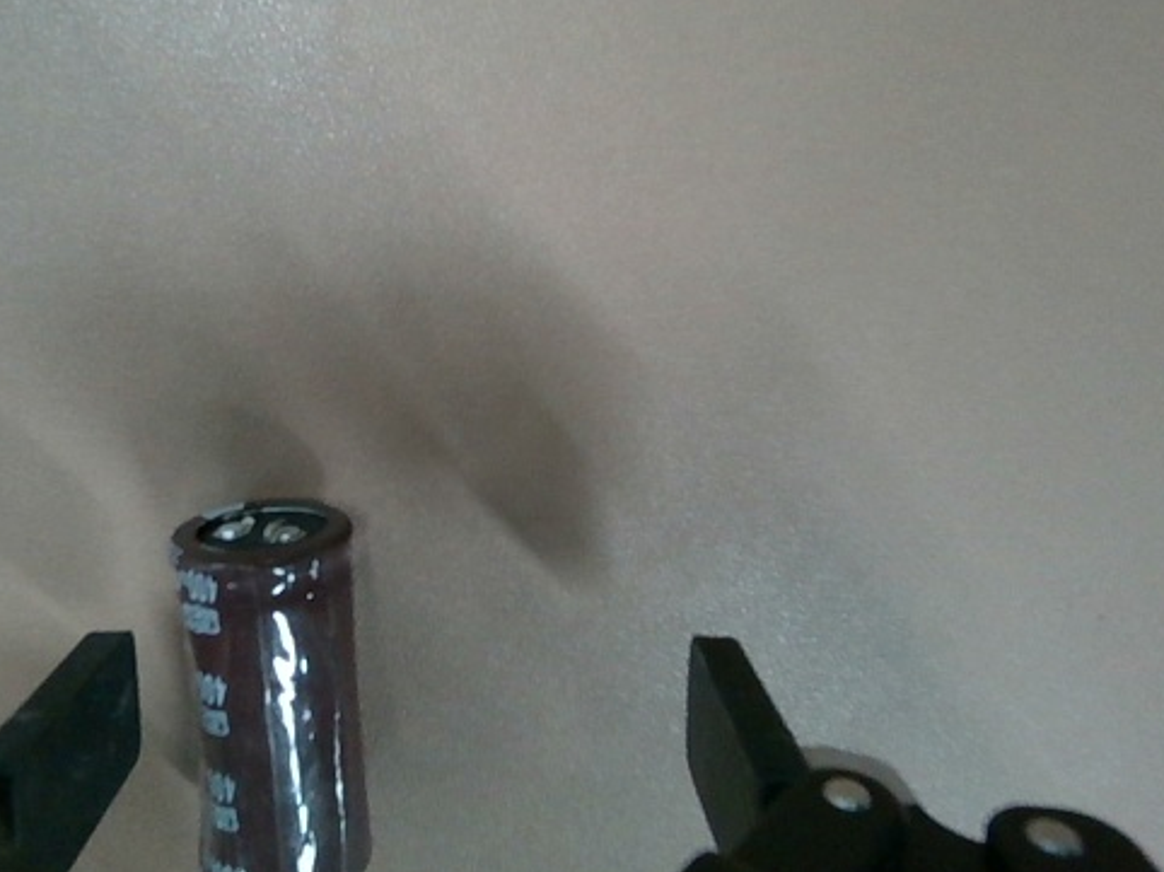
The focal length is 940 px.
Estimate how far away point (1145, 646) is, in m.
0.19
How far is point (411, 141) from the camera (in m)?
0.16
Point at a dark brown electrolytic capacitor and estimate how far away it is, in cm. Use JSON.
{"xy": [274, 699], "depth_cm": 14.4}
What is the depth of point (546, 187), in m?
0.16
